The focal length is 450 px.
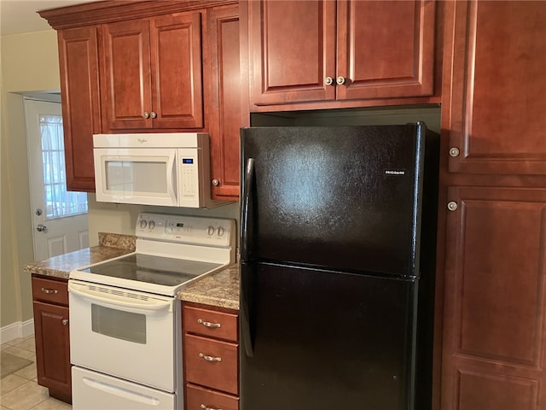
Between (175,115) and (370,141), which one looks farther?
(175,115)

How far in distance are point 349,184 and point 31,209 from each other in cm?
328

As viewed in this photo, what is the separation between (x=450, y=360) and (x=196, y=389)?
1229 millimetres

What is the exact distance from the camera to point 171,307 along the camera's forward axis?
2.22 m

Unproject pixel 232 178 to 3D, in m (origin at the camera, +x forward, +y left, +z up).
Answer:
(2.46, 0.22, 0.15)

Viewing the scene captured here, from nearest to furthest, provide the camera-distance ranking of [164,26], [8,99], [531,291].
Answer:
[531,291]
[164,26]
[8,99]

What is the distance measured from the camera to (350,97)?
1845 millimetres

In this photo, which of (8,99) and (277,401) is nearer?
(277,401)

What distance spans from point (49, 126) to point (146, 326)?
2.60 meters

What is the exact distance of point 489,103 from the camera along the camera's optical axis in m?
1.59

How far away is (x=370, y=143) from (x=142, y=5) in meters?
1.64

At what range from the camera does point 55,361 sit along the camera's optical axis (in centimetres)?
280

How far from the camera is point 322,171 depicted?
1.69 metres

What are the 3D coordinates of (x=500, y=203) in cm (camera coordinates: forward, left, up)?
(161, -81, 0)

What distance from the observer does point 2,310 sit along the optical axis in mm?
3762

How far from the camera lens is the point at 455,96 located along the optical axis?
164 centimetres

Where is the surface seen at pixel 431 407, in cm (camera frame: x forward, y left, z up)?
(181, -63, -81)

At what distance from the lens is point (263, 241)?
183 cm

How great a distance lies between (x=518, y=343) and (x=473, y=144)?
734 mm

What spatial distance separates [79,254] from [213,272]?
1.03m

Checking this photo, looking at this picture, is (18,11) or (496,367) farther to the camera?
(18,11)

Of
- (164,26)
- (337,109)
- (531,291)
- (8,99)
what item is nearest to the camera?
(531,291)

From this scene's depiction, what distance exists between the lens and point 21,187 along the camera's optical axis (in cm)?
379
